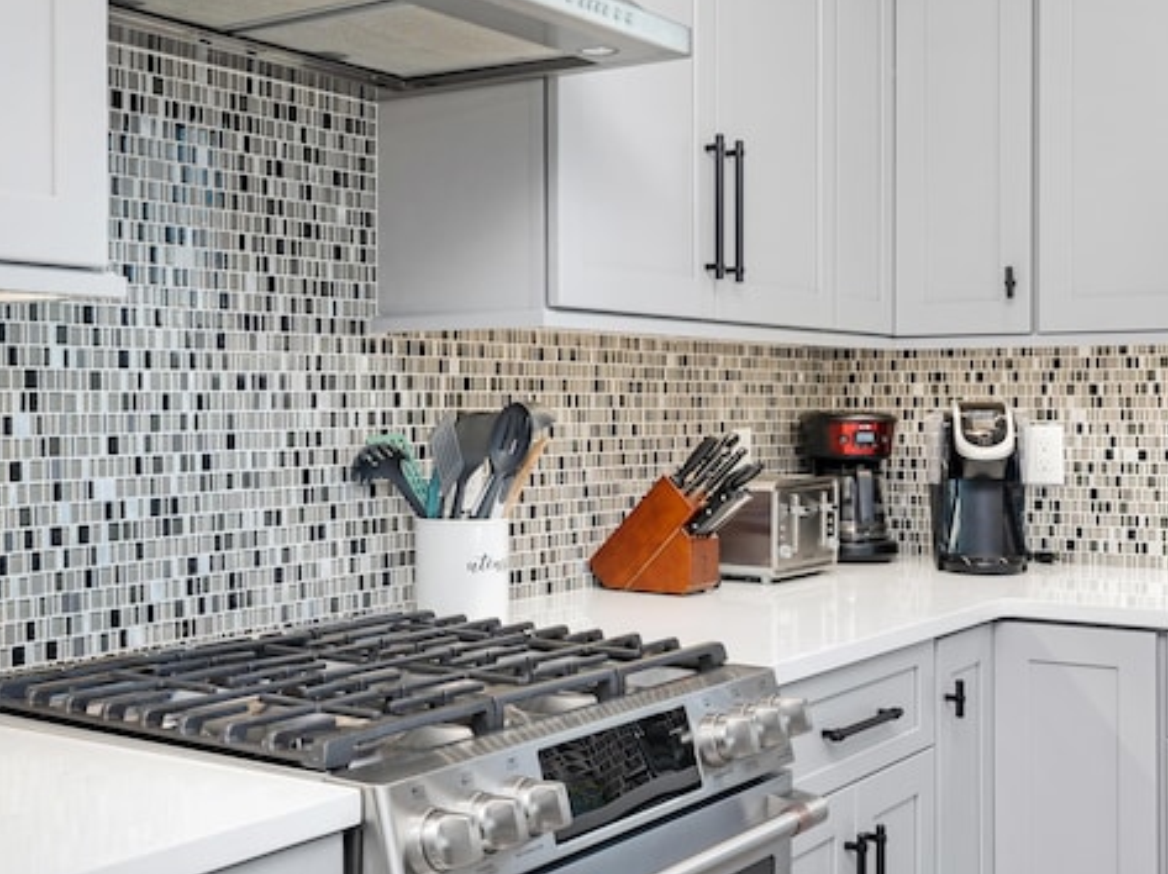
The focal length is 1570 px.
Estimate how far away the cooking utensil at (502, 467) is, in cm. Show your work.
Edges: (518, 402), (491, 517)
True span ≈ 17.3 cm
Span in the image = √((518 − 491)² + (517 − 402)²) = 118 px
Distance from the camera = focal length × true span / span in the image = 1570 × 17.3 / 118 = 230.2 cm
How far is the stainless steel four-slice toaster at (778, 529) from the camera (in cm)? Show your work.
Edges: (719, 532), (837, 531)
True span ≈ 22.0 cm
Span in the image = √((837 − 719)² + (532 − 531)²) = 118 px
Distance from the camera = focal length × true span / span in the image = 1570 × 22.0 / 118 = 292.7 cm
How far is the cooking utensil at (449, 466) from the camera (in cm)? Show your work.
Edges: (448, 414), (447, 518)
True span ≈ 15.4 cm
Span in the image = √((448 − 447)² + (518 − 414)²) = 104 px
Distance from the camera = focal length × true span / span in the image = 1570 × 15.4 / 104 = 232.5 cm
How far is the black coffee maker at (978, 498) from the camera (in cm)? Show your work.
Edges: (973, 401), (981, 574)
True span ≈ 34.0 cm
Span in the image = √((981 − 973)² + (574 − 401)²) = 173 px
Distance from the camera = focal length × true span / span in the image = 1570 × 34.0 / 173 = 308.6 cm
